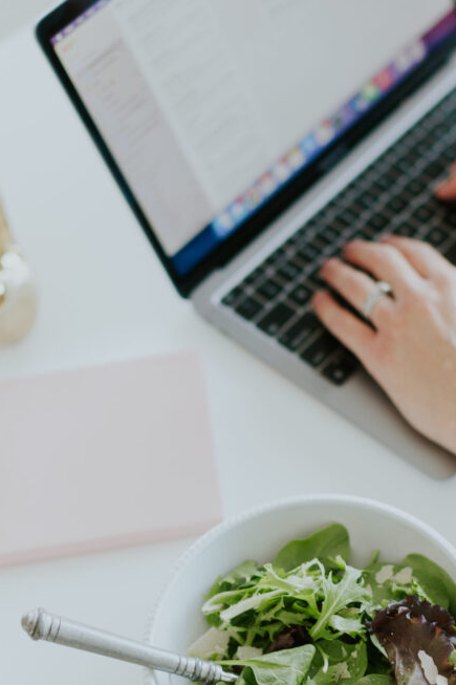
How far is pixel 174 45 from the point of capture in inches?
32.7

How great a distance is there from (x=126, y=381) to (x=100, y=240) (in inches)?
6.7

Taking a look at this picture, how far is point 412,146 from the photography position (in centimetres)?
99

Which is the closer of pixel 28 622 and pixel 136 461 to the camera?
pixel 28 622

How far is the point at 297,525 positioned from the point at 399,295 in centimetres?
25

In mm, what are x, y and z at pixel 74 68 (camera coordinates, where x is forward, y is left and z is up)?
(777, 106, 190)

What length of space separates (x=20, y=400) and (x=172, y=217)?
182 millimetres

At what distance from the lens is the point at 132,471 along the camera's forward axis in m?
0.79

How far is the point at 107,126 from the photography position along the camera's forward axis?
2.64 ft

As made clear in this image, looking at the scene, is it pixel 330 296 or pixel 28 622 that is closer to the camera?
pixel 28 622

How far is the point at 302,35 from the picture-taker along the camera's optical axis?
0.91m

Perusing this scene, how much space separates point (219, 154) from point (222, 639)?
40cm

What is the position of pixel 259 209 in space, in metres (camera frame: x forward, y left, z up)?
(0.91, -0.03, 0.11)

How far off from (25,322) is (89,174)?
0.65 ft

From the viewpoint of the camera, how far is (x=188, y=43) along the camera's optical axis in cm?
84

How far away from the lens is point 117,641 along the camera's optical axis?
22.9 inches

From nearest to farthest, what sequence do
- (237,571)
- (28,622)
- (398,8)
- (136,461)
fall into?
(28,622) < (237,571) < (136,461) < (398,8)

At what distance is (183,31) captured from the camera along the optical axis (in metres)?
0.83

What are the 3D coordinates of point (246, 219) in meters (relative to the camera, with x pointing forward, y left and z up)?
(0.91, -0.02, 0.10)

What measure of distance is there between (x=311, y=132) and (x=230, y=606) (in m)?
0.45

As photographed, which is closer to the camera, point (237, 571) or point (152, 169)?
point (237, 571)

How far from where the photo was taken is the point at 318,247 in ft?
3.00

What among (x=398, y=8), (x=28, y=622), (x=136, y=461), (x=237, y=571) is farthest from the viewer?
(x=398, y=8)
